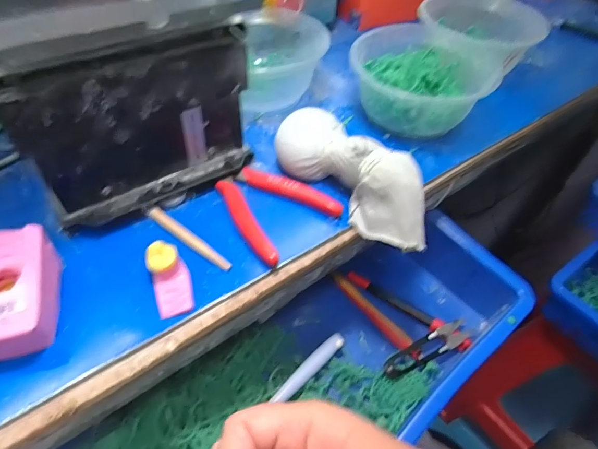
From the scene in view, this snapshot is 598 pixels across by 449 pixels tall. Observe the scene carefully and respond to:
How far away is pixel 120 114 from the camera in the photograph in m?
0.254

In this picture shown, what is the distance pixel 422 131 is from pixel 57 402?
0.344 m

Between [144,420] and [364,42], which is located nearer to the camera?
[144,420]

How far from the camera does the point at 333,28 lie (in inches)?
20.71

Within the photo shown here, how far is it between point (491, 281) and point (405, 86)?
203mm

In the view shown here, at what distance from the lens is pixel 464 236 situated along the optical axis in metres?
0.388

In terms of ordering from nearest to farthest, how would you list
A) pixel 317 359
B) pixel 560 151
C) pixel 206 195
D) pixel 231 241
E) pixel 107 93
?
pixel 107 93 < pixel 231 241 < pixel 206 195 < pixel 317 359 < pixel 560 151

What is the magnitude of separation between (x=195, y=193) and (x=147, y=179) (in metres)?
0.039

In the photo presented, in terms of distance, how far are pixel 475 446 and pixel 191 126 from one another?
95.5cm

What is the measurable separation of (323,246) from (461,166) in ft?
0.534

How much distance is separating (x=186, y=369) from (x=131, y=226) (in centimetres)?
14.2

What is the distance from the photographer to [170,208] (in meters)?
0.311

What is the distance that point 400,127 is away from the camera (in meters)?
0.369

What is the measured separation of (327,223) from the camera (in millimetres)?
311

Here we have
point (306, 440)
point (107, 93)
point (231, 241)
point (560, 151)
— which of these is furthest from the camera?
point (560, 151)

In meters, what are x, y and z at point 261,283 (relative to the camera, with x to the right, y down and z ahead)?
(-0.027, 0.042, 0.277)

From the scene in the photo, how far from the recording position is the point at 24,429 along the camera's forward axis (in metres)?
0.211

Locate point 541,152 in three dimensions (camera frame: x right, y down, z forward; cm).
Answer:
(50.3, -15.0, 81.7)

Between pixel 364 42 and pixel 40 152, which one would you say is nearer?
pixel 40 152

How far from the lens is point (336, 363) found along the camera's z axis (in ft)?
1.234

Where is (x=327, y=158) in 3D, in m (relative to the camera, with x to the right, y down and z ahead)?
(0.023, -0.053, 0.315)

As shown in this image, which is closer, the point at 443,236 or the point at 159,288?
the point at 159,288

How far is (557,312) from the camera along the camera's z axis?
0.543 metres
